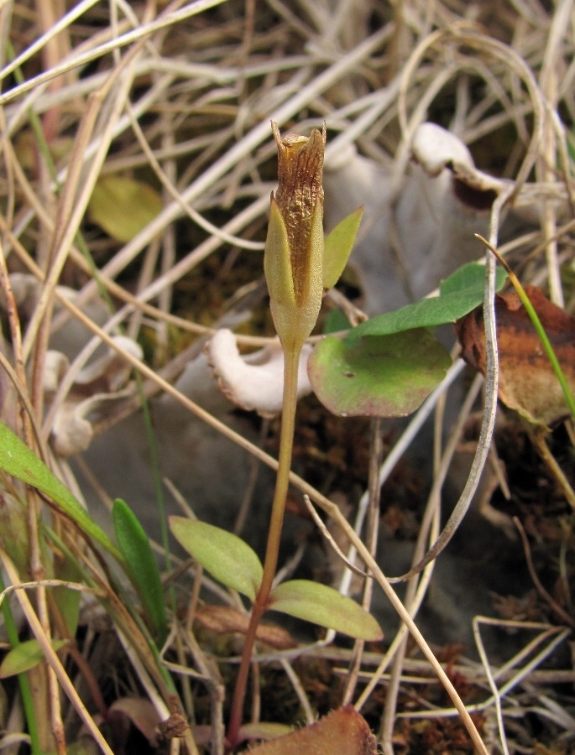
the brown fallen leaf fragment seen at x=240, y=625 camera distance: 14.5 cm
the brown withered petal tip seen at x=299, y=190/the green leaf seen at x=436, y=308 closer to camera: the brown withered petal tip
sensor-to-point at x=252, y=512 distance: 18.4 cm
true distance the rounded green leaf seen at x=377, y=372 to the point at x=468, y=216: 4.4 cm
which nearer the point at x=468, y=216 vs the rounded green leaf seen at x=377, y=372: the rounded green leaf seen at x=377, y=372
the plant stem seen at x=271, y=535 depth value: 12.9 cm
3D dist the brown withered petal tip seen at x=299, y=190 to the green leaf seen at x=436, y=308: 3.3 cm
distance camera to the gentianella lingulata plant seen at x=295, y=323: 12.0 cm
